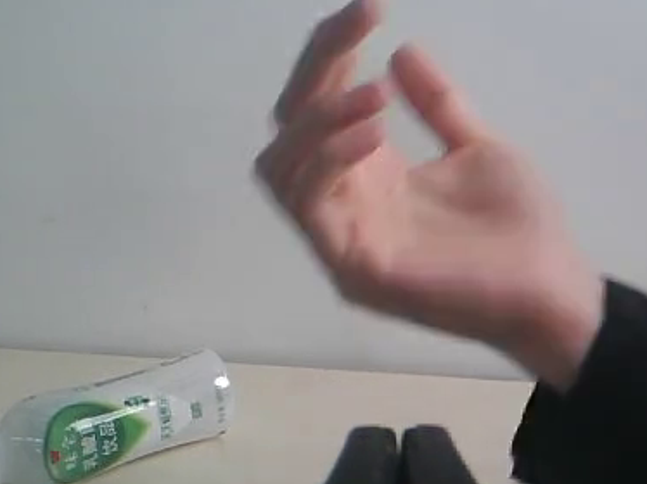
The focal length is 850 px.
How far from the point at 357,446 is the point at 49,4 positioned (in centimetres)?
66.1

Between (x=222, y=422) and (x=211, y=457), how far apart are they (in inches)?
1.19

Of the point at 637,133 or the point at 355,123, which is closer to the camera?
the point at 355,123

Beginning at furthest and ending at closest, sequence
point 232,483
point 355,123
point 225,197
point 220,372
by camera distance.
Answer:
point 225,197
point 220,372
point 232,483
point 355,123

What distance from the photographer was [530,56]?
618 mm

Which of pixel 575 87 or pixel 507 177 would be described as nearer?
pixel 507 177

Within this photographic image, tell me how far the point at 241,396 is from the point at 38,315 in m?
0.227

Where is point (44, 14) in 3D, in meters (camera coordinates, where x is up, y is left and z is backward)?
(0.179, 0.219, -0.699)

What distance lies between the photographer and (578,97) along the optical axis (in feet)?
2.035

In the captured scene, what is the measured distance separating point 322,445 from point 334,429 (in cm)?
2.3

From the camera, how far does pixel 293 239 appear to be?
71.5 cm

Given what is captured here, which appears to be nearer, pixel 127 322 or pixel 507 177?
pixel 507 177

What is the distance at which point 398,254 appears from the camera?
0.283 metres

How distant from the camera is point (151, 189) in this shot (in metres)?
0.731

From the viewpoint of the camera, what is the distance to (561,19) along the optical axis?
605 millimetres

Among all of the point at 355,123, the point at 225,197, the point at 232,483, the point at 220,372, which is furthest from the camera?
the point at 225,197

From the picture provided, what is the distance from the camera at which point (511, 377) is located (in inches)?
27.82

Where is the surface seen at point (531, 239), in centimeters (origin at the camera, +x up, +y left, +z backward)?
(0.1, -7.1, -28.7)

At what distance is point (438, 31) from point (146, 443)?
0.361 m

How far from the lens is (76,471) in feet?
1.898

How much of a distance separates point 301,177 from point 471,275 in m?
0.065

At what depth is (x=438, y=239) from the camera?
0.288 meters

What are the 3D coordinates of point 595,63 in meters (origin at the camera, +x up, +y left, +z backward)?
(0.130, -0.198, -0.609)
